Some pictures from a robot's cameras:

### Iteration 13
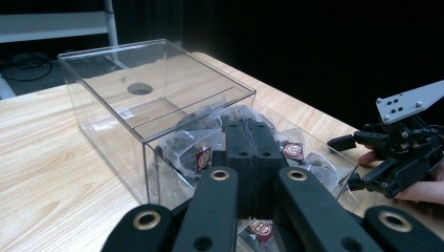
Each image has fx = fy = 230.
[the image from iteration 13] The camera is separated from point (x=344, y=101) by 797 mm.
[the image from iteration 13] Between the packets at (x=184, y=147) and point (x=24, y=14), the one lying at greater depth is point (x=24, y=14).

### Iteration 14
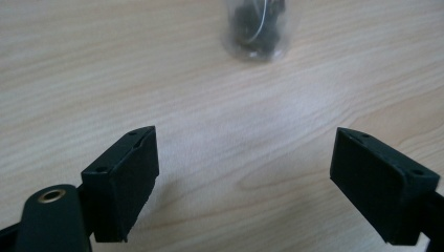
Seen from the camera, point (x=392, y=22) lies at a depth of 178 mm.
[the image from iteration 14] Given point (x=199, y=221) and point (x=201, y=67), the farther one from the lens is point (x=201, y=67).
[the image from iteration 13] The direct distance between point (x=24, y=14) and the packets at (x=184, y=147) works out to 1687 mm.
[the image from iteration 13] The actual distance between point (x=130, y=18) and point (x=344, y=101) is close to 1896 mm.
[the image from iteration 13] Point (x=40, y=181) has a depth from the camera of 260 mm.
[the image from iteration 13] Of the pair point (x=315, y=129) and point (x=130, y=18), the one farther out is point (x=130, y=18).
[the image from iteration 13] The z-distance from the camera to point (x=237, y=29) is 1168 mm.
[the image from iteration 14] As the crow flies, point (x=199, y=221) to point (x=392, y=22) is 205 mm.
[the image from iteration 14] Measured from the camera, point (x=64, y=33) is 161 mm away.
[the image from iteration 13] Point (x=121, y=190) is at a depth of 269 mm.
